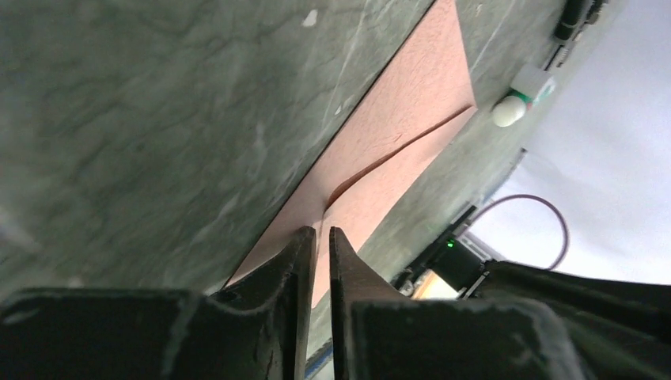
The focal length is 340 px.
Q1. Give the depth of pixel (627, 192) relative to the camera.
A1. 22.3 in.

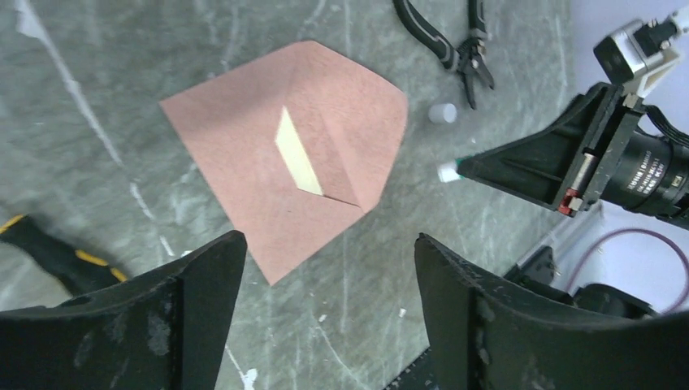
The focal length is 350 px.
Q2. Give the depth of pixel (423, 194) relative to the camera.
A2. 15.2 in.

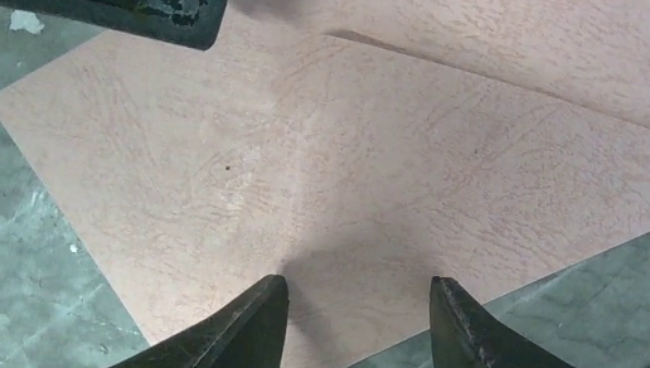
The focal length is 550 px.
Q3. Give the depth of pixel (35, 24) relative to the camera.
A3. 5.9 in.

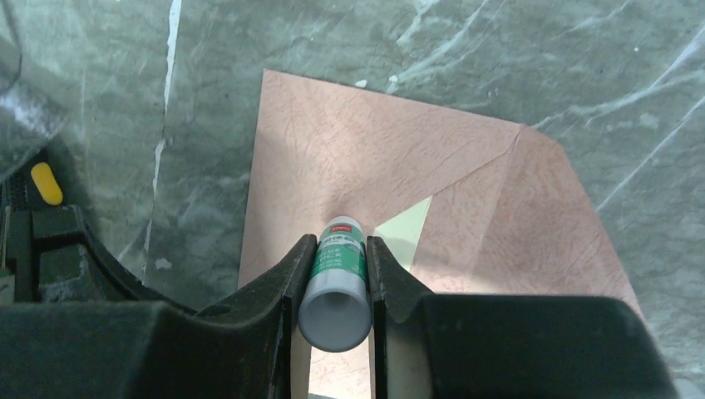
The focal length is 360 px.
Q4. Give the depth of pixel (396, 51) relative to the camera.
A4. 5.8 in.

